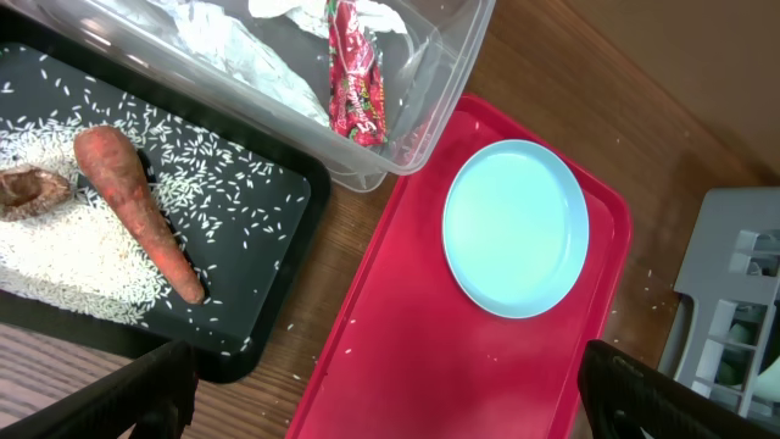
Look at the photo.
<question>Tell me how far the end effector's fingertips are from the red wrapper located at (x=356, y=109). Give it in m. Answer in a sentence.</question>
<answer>Right now, the red wrapper located at (x=356, y=109) is 0.296 metres from the gripper tips.</answer>
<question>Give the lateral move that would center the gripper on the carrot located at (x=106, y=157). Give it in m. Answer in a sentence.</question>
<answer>The left/right gap between the gripper fingers and the carrot located at (x=106, y=157) measures 0.196 metres to the left.</answer>
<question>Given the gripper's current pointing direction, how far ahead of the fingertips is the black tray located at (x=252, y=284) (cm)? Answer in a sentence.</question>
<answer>In the gripper's forward direction, the gap from the tips to the black tray located at (x=252, y=284) measures 20.6 centimetres.</answer>
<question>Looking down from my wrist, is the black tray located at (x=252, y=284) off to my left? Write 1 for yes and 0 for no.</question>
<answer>1</answer>
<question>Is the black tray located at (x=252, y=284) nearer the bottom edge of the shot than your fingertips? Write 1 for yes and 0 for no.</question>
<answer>0.</answer>
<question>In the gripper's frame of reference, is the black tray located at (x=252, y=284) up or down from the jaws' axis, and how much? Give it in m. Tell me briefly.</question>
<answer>Go 0.124 metres down.</answer>
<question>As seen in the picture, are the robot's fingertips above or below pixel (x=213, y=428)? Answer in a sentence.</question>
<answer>In the picture, the robot's fingertips are above pixel (x=213, y=428).</answer>
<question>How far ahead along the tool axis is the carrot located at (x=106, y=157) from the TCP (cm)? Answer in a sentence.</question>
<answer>Moving straight along its axis, the tool tip reaches the level of the carrot located at (x=106, y=157) after 19.1 centimetres.</answer>
